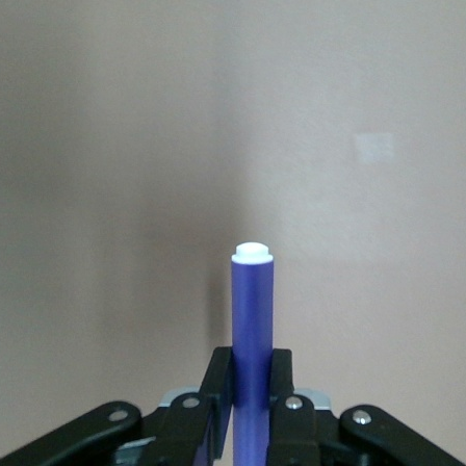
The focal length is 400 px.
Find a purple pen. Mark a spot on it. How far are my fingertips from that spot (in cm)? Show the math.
Where the fingertips would meet: at (251, 373), depth ≈ 16.4 cm
Purple pen: at (251, 331), depth ≈ 15.2 cm
Ahead = object depth − fingertip depth = 15.2 − 16.4 = -1.2 cm
Right of the fingertips ≈ 0.1 cm
Down from the fingertips ≈ -2.1 cm
Total distance = √(ahead² + right² + down²) = √((-1.2)² + 0.1² + (-2.1)²) = 2.4 cm
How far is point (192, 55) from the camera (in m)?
0.311
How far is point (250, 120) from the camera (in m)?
0.317
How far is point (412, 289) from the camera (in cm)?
33.3
